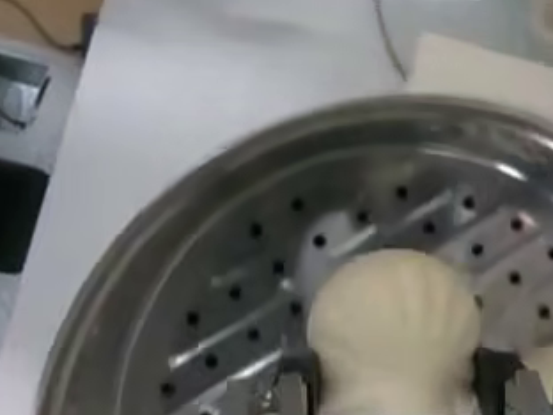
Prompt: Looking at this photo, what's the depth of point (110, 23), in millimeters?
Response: 487

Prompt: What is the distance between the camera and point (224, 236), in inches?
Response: 11.7

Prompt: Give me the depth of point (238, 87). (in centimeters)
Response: 46.4

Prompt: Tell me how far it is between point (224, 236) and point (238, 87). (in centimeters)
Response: 19.7

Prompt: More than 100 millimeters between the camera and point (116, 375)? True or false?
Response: True

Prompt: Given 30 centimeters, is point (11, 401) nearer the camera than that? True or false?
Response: False

